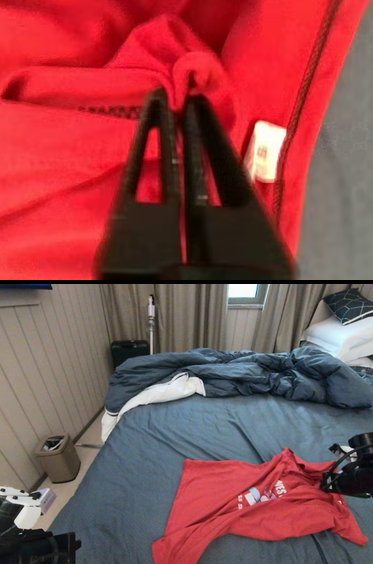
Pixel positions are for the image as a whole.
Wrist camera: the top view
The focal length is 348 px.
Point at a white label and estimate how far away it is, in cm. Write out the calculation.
Location: (265, 152)
Edges: (248, 148), (279, 155)
Size in pixels = sqrt((279 - 248)^2 + (155 - 148)^2) = 32 px
True size ≈ 1.4 cm
Distance from the camera = focal length * true size / size in pixels = 348 * 1.4 / 32 = 15.2 cm
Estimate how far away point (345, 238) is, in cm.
16.6
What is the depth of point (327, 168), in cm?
15.6
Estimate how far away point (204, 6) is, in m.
0.132
